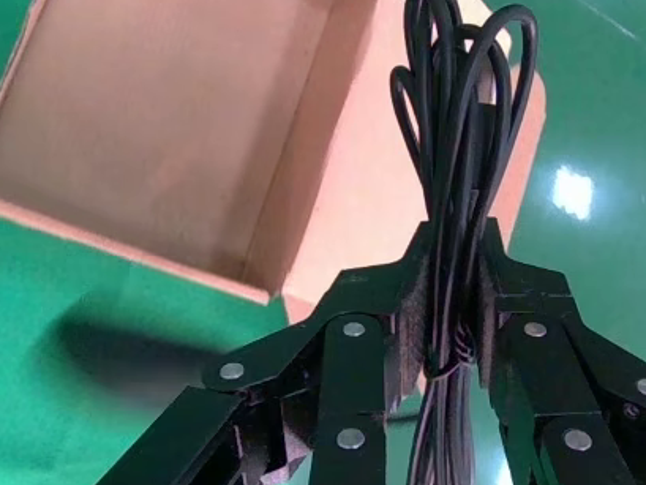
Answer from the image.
[request] Estimate depth: point (580,422). (in inches) Use a full sentence.
[reply] Point (580,422) is at a depth of 3.4 in.
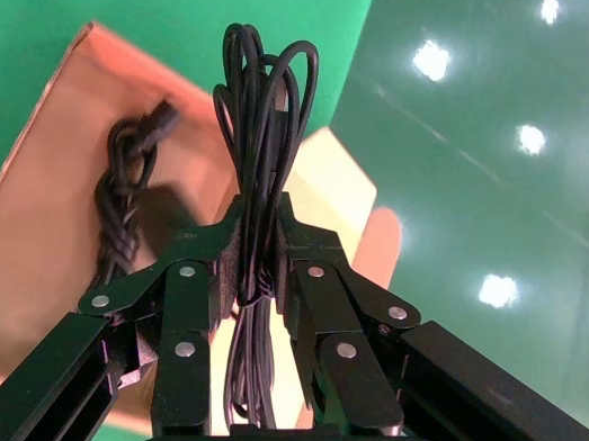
[request] Estimate depth: point (415,390). (in inches) Use a full sentence.
[reply] Point (415,390) is at a depth of 3.9 in.
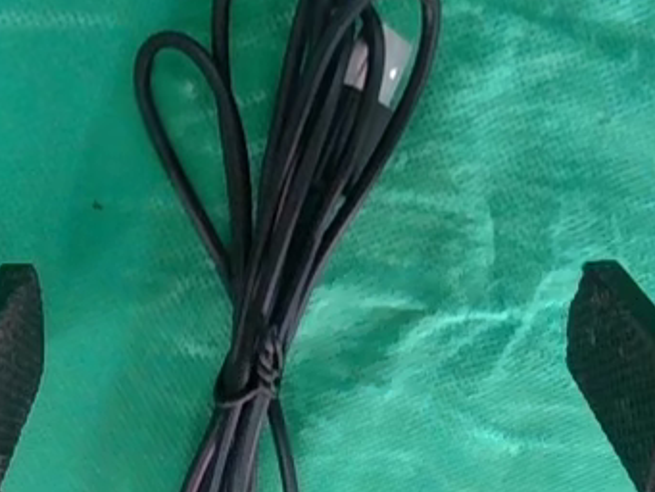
[request] Estimate depth: point (102,404). (in inches) Use a full sentence.
[reply] Point (102,404) is at a depth of 6.3 in.
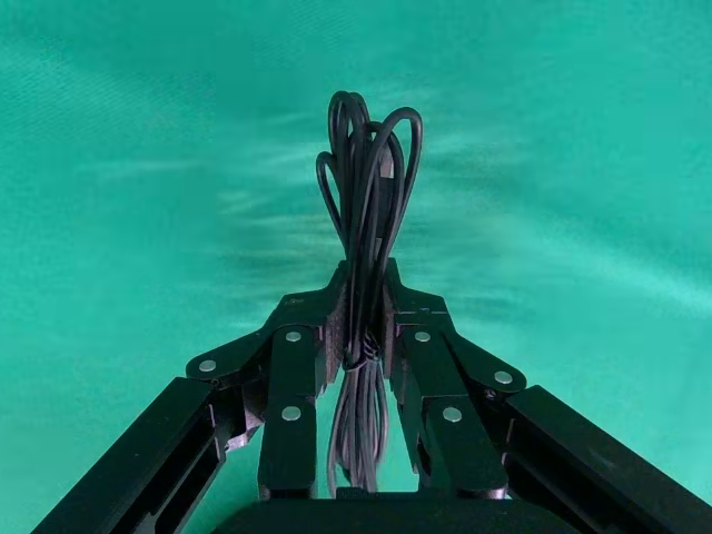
[request] Estimate depth: point (125,136). (in inches) Use a full sentence.
[reply] Point (125,136) is at a depth of 6.8 in.
